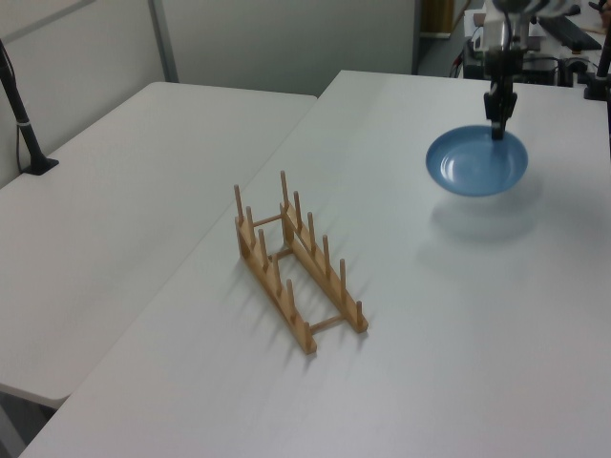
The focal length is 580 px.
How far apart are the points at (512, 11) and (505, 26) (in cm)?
10.0
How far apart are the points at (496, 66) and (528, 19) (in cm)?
10.5
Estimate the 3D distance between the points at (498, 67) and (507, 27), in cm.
7.6
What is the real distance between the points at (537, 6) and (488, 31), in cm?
13.3
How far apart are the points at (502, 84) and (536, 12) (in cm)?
15.4
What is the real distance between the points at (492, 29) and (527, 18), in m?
0.069
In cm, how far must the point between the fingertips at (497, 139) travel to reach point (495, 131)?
2.5
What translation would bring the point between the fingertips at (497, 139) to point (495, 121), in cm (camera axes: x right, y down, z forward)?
-1.1, -3.4, -2.3
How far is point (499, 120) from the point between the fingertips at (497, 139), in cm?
4.4
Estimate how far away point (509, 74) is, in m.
1.164
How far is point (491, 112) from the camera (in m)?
1.197
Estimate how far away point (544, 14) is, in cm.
108.4
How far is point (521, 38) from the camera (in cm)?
114.8
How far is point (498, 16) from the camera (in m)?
1.144
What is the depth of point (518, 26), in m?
1.139
